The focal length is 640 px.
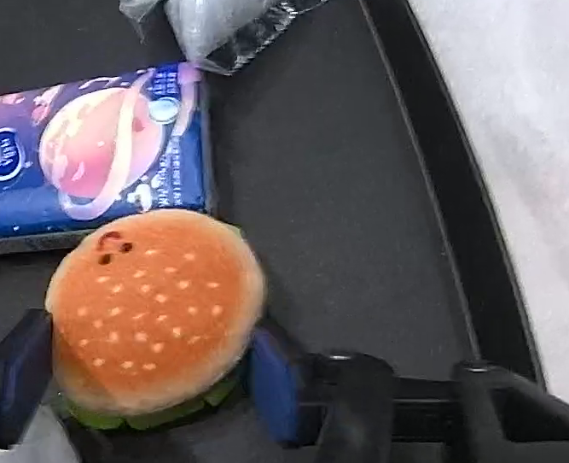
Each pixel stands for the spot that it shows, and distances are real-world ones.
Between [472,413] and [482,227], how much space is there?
77 mm

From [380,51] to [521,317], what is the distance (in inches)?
4.21

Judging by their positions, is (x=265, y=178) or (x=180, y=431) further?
(x=265, y=178)

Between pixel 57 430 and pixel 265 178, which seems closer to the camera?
pixel 57 430

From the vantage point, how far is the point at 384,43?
0.202 m

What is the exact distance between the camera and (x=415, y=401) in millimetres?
94

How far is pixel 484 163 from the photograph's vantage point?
185 millimetres

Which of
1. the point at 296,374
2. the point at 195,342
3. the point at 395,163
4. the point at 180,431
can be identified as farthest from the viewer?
the point at 395,163

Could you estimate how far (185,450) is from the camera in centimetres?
15.7

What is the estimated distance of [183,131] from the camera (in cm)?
17.4

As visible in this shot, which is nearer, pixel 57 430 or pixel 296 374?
pixel 296 374

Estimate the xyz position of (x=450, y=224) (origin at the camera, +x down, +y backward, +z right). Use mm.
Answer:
(-1, -174, 47)

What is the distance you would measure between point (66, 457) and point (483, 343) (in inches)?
4.19

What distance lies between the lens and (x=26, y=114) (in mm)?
181

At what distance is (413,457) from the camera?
13.9 cm

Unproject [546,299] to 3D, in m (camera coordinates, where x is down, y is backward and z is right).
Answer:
(0.020, -0.165, 0.073)

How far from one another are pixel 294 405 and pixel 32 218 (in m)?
0.105

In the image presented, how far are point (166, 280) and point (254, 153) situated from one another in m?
0.074

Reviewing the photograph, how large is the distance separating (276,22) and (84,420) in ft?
0.457

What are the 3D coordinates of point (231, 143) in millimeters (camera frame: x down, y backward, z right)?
(-27, -196, -16)

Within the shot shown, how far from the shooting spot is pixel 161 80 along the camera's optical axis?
18.3cm

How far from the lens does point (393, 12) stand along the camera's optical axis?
7.26 inches

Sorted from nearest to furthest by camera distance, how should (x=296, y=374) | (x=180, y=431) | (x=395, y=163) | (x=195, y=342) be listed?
(x=296, y=374)
(x=195, y=342)
(x=180, y=431)
(x=395, y=163)
